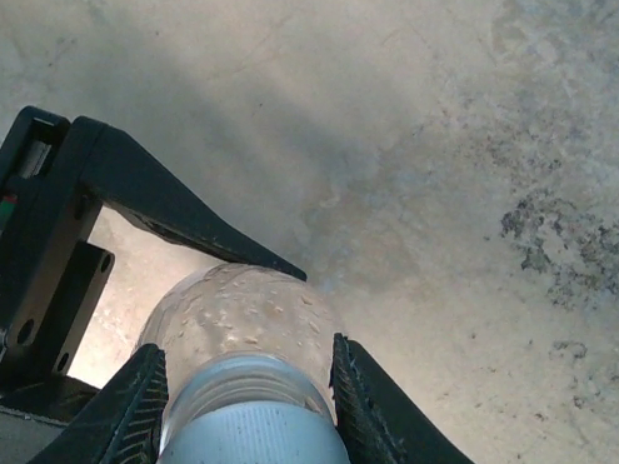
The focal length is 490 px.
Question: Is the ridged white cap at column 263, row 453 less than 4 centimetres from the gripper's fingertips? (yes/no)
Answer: yes

